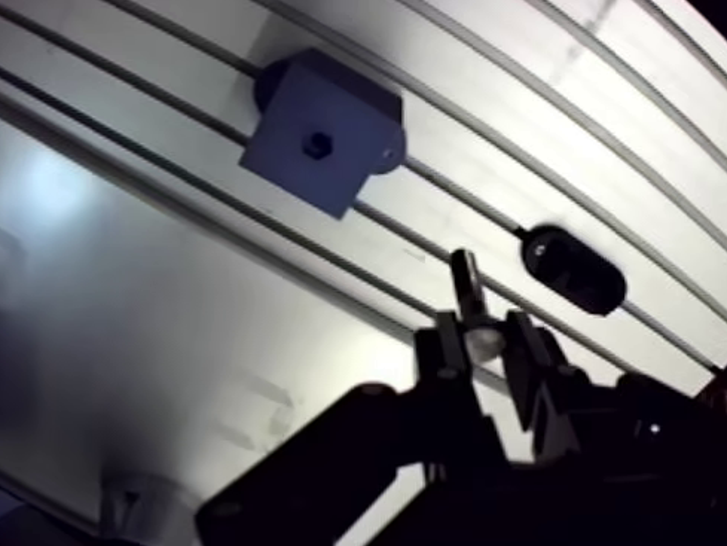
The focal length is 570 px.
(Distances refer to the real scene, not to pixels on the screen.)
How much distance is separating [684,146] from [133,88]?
424 millimetres

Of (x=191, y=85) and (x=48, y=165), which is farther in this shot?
(x=48, y=165)

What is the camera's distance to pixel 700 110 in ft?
1.202

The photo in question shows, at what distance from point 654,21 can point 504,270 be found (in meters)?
0.228

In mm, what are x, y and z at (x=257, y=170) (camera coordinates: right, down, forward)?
(-65, -63, 345)

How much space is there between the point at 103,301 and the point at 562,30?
0.440 meters

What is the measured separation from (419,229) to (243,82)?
173 millimetres

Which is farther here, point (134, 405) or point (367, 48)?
point (134, 405)

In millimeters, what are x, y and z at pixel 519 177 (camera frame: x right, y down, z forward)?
(115, -71, 409)

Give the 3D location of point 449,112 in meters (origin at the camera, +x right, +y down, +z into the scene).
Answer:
(0.061, -0.115, 0.396)

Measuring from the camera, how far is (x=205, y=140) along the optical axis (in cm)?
41.1

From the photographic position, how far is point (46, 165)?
0.414 m

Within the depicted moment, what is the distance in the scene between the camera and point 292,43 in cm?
37.1

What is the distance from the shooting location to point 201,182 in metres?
0.436

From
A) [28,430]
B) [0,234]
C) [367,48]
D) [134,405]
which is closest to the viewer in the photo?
[367,48]

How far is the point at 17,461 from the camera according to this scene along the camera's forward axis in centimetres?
63.2

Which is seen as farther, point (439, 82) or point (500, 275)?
point (500, 275)

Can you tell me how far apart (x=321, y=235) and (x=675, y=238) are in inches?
11.47

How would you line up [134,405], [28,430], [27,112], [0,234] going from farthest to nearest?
[28,430]
[134,405]
[0,234]
[27,112]

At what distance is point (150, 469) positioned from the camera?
0.599 m

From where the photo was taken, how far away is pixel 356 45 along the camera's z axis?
376mm

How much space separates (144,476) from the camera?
23.28 inches

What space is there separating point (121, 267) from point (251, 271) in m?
0.119
